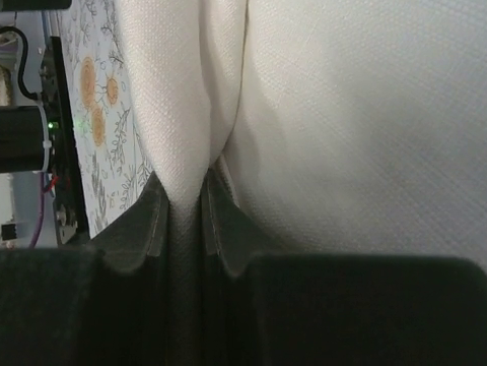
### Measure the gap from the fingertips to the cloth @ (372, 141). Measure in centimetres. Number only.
7.1

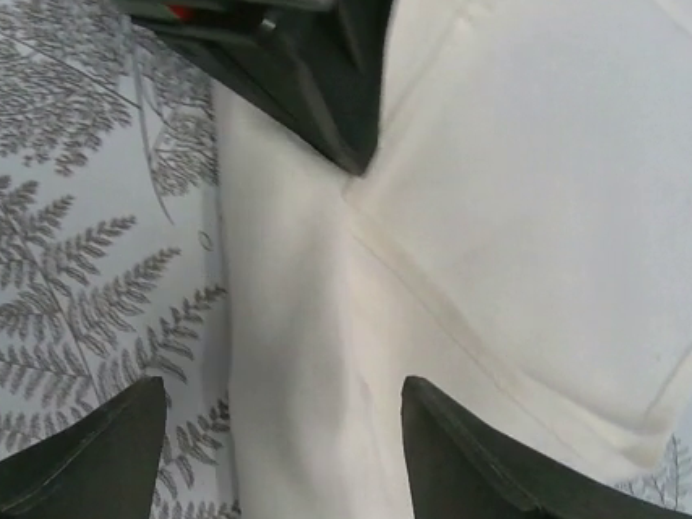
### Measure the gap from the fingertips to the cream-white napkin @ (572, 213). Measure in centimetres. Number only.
15.5

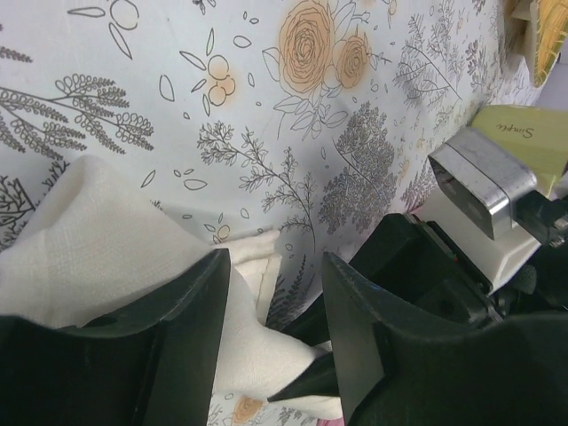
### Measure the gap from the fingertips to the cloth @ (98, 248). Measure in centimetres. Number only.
7.0

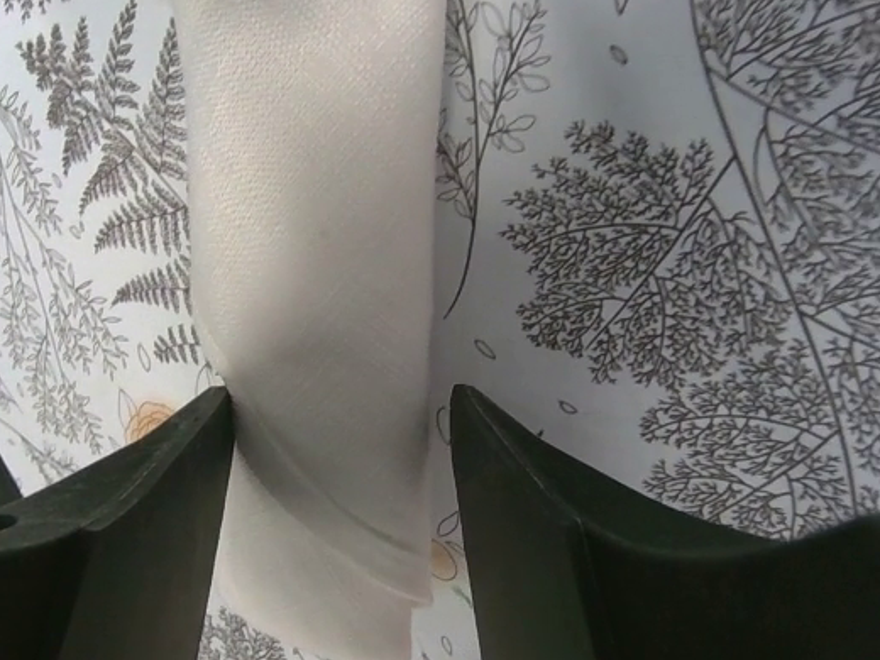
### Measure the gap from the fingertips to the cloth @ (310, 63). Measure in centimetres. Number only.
7.1

